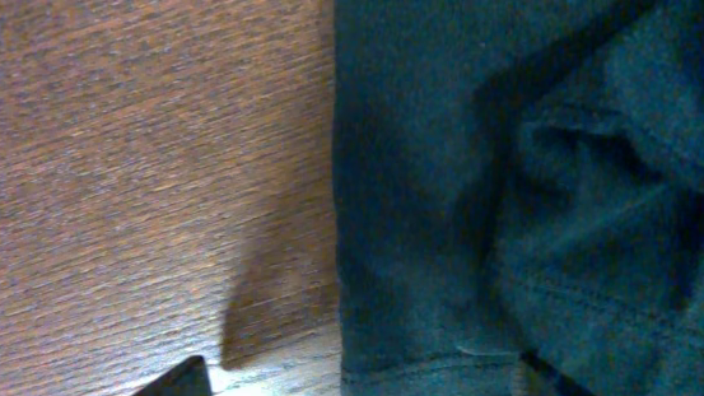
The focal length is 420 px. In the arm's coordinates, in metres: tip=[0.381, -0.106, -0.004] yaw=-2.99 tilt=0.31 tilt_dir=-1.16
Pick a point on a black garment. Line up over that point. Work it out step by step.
Black garment: pixel (554, 121)
Spot straight below the gripper: (360, 372)
Error right in the image ≈ 0.038 m
Error up in the image ≈ 0.058 m
Image right, in the arm's axes = (cos(yaw), sin(yaw)) = (cos(-2.99), sin(-2.99)) = (-0.989, -0.151)
Image up, in the arm's axes = (-sin(yaw), cos(yaw)) = (0.151, -0.989)
Move = error right · image right + error up · image up = 0.038 · (-0.989, -0.151) + 0.058 · (0.151, -0.989) = (-0.029, -0.063) m
New position = tip + move = (0.381, -0.106) + (-0.029, -0.063) = (0.352, -0.169) m
Length of the move = √((-0.029)² + (-0.063)²) = 0.069 m
Lined up to begin with (within 0.02 m)? 0.069 ≥ 0.02, so no
